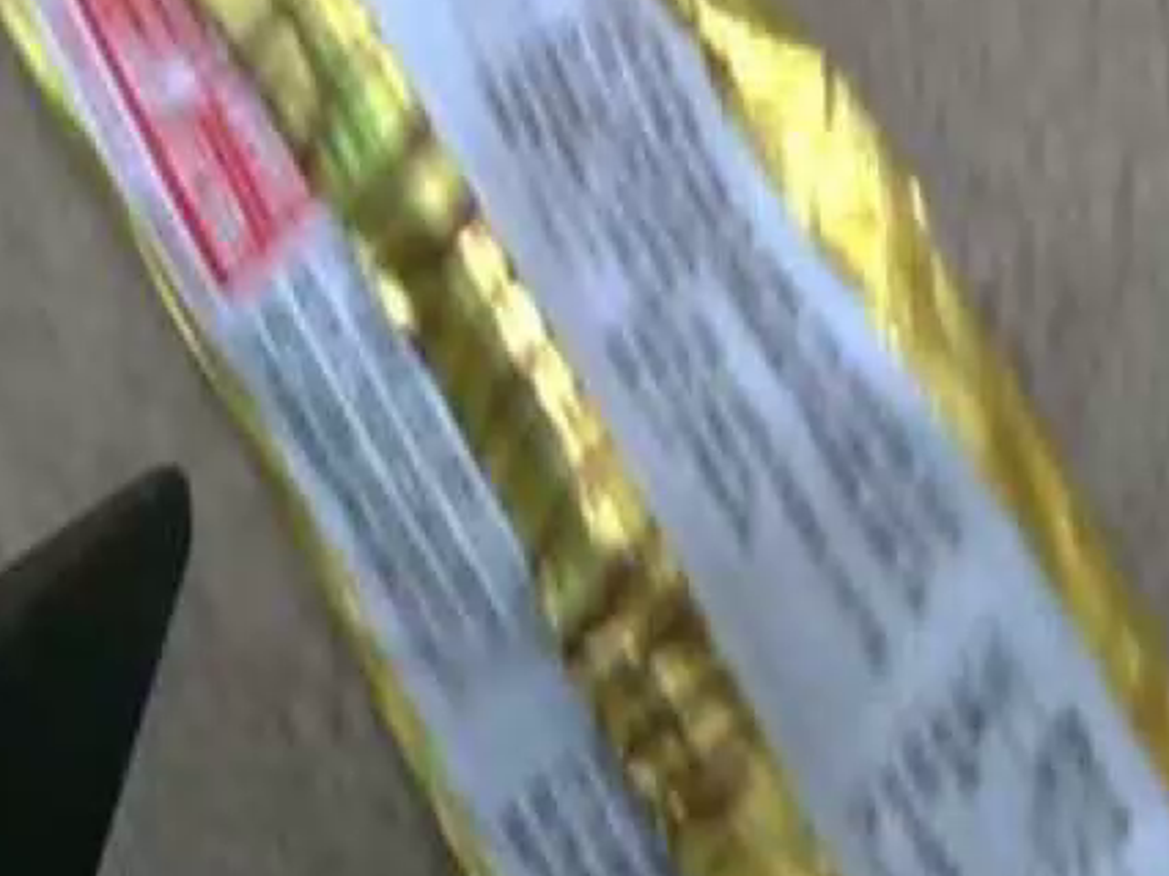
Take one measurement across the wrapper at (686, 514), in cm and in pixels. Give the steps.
True span ≈ 7.5 cm
Edges: (373, 689), (995, 343)
Apparent span = sqrt((995 - 373)^2 + (689 - 343)^2) = 712 px
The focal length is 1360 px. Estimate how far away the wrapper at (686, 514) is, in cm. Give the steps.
Depth = focal length * true span / apparent span = 1360 * 7.5 / 712 = 14.3 cm
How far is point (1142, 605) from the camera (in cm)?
15.4
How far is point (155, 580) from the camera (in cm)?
11.6
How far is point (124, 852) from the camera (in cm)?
13.6
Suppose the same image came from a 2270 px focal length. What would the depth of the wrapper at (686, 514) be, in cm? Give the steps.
Depth = focal length * true span / apparent span = 2270 * 7.5 / 712 = 23.9 cm
